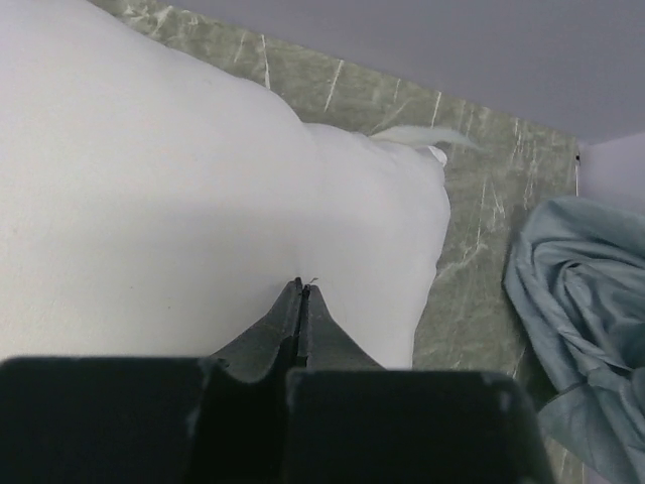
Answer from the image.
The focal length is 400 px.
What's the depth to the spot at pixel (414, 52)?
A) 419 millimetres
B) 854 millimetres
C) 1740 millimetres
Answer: A
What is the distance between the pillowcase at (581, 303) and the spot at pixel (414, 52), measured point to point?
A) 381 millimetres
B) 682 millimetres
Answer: A
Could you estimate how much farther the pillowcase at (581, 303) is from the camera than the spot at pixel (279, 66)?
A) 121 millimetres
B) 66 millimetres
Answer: A
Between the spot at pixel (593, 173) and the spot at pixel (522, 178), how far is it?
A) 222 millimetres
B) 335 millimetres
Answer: A
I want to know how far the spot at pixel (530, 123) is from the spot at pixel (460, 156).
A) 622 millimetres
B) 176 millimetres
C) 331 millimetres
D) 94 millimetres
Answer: B
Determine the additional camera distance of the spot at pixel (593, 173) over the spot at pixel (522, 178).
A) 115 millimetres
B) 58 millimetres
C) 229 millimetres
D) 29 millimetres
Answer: A
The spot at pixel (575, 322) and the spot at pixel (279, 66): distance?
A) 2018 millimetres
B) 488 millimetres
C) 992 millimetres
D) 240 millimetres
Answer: B
